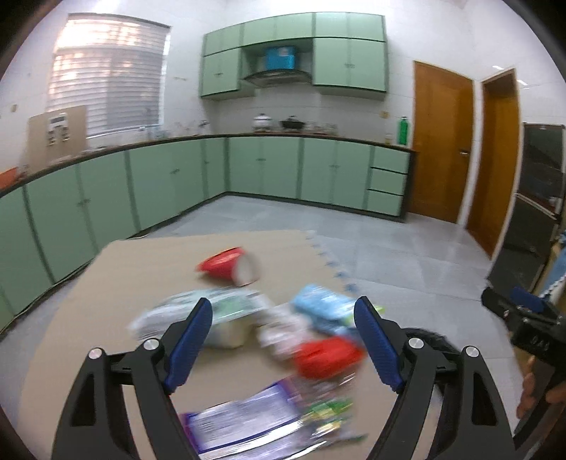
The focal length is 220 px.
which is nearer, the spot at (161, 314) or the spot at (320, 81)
the spot at (161, 314)

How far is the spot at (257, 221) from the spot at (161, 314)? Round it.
Roughly 1.7 m.

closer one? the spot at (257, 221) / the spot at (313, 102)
The spot at (257, 221) sits closer.

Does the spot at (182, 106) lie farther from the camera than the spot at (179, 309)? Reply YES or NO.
YES

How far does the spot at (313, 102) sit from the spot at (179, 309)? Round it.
Just about 2.8 m.

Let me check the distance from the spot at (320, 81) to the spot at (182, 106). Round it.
I'd say 1.7 m.

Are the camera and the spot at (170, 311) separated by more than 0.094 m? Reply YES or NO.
YES

